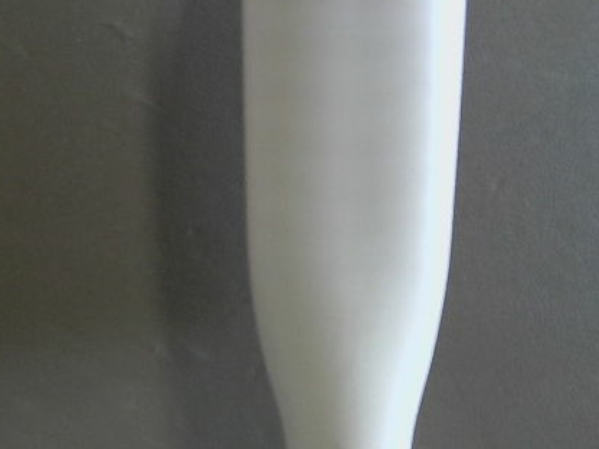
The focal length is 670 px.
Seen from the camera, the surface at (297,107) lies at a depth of 14.7 centimeters.
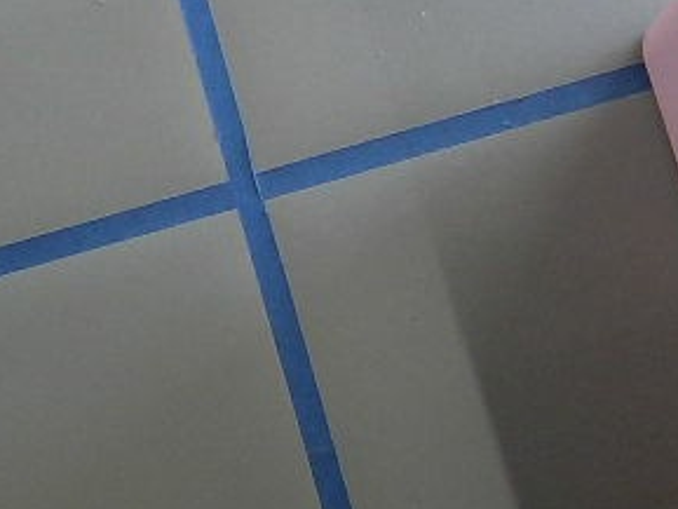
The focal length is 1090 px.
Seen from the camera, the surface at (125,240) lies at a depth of 38.5 centimeters.
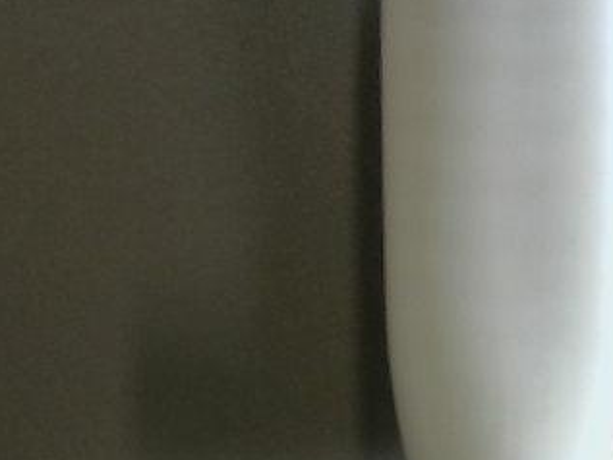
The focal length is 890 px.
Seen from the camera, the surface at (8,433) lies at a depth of 20.4 centimeters.
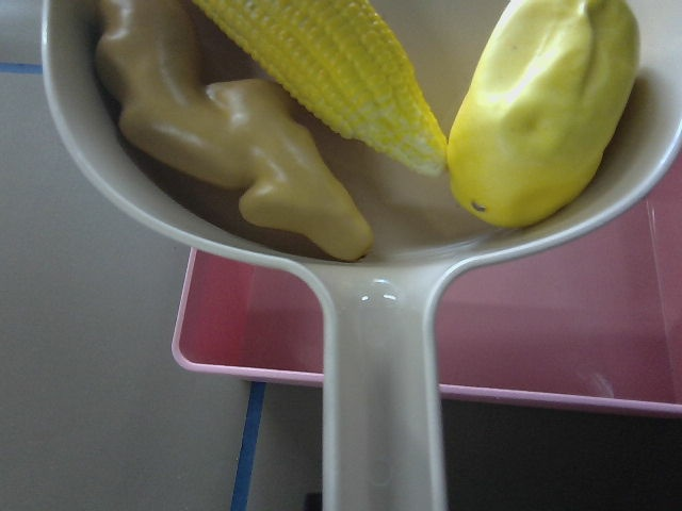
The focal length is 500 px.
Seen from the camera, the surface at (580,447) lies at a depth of 32.9 centimeters.
